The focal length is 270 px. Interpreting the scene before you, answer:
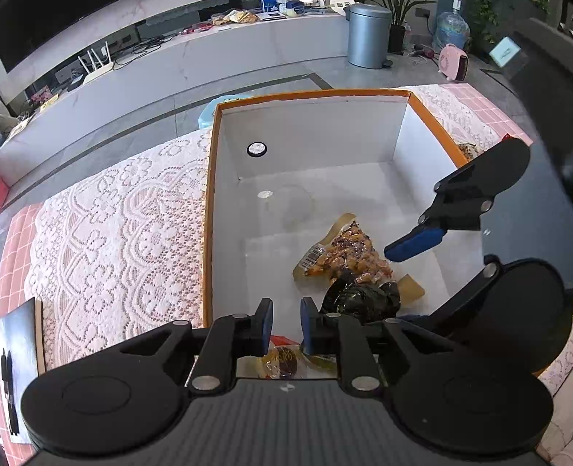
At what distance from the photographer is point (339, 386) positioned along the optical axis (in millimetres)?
57

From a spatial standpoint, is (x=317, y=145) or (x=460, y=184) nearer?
(x=460, y=184)

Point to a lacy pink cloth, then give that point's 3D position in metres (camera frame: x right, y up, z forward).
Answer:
(115,229), at (-0.234, 0.006, 0.318)

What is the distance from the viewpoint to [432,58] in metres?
1.547

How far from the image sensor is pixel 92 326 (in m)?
0.247

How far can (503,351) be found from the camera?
70 millimetres

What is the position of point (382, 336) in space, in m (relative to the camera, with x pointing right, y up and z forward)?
(0.036, -0.038, 0.091)

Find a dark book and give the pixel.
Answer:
(16, 364)

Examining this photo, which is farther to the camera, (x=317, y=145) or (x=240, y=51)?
(x=240, y=51)

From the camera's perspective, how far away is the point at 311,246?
0.285 meters

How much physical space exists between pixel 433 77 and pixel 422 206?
1626mm

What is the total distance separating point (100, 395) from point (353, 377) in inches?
2.47

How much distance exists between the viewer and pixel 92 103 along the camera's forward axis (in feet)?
3.661

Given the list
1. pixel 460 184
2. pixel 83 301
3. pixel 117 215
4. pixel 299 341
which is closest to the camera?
pixel 460 184

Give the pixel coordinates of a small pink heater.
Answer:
[453, 62]

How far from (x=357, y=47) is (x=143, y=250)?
1.612 meters

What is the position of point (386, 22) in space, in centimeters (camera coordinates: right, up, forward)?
(56.4, 119.7, 111.3)

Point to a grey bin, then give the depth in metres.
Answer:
(369,35), 1.191 metres

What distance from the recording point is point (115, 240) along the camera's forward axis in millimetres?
308

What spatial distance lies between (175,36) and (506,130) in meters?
1.649

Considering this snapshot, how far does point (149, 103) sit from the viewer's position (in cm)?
130.1
